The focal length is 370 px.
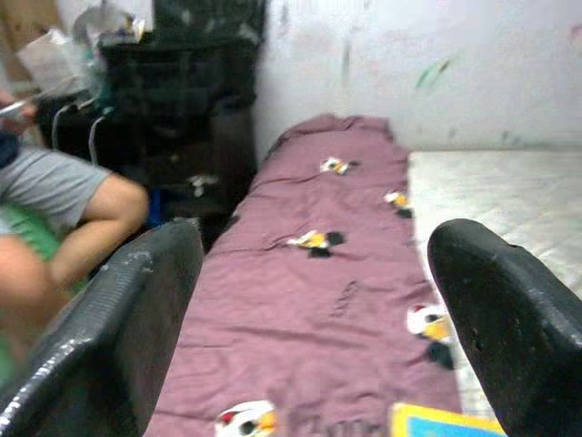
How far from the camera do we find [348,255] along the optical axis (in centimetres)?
78.9

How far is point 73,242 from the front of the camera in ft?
3.179

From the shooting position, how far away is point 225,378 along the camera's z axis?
53.3cm

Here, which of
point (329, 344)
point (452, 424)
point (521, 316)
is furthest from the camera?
point (329, 344)

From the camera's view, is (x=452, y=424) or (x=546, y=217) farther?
(x=546, y=217)

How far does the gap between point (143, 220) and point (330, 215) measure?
546mm

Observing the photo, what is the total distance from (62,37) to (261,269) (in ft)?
3.929

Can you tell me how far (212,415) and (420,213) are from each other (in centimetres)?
69.2

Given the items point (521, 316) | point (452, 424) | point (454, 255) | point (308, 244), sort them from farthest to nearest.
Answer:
point (308, 244)
point (452, 424)
point (454, 255)
point (521, 316)

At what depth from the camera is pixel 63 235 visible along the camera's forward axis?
40.38 inches

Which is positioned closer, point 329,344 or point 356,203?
point 329,344

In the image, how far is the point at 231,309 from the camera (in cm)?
67.2

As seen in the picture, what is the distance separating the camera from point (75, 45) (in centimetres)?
132.2

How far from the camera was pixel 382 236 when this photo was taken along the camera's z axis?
0.842 meters

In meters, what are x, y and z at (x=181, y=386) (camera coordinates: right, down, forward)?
(-0.161, 0.242, 0.532)

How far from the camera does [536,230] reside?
2.725ft

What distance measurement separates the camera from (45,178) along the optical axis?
0.943 m

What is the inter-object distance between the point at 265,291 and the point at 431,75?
1026mm

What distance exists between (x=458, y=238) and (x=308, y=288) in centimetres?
63.1

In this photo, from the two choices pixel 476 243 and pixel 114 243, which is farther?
pixel 114 243

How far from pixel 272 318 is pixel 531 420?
593 mm

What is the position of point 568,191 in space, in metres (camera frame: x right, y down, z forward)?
(0.734, -0.072, 0.978)

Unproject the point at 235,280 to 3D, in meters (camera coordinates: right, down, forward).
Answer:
(-0.115, 0.125, 0.744)
